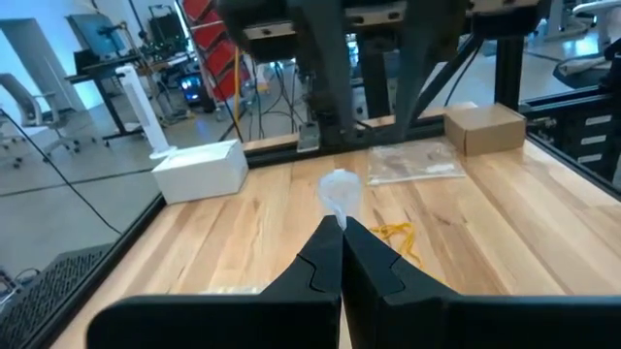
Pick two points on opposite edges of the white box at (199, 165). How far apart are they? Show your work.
Physical size: about 10.8 cm
Endpoints: (196, 147), (205, 197)
Size in the image = sqrt((205 - 196)^2 + (197 - 147)^2) = 51 px
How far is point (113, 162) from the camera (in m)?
3.390
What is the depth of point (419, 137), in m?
0.668
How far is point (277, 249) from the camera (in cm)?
45.4
